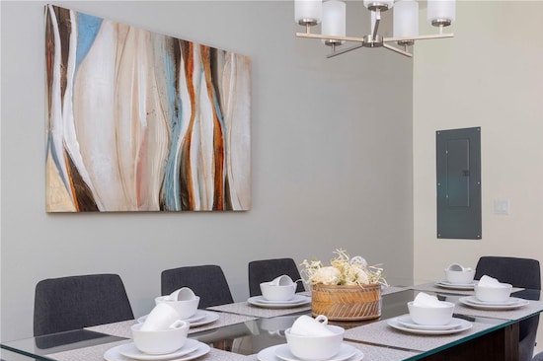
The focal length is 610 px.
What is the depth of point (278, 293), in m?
2.463
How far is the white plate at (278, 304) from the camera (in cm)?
244.5
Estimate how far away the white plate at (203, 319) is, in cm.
211.9
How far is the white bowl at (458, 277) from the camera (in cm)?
288.9
